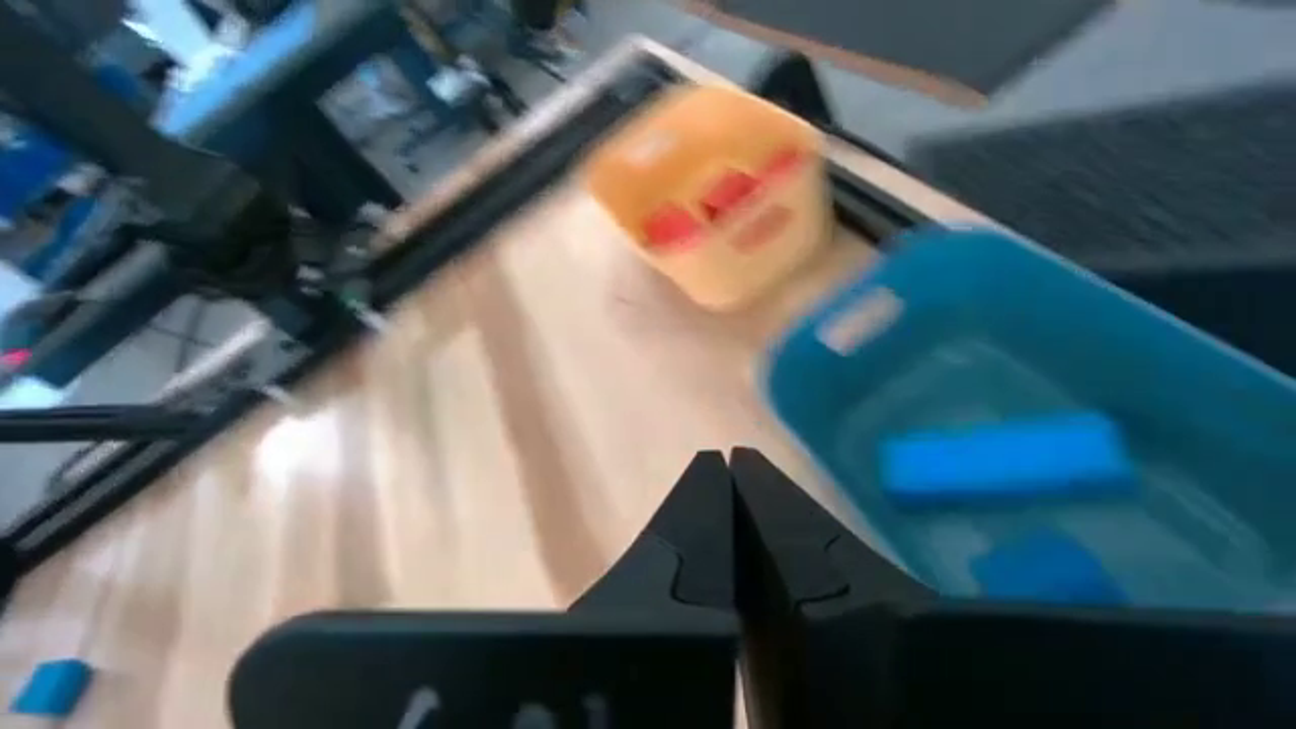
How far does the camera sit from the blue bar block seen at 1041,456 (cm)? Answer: Looks like 22.5 cm.
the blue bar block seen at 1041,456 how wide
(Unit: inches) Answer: My estimate is 1.0 in.
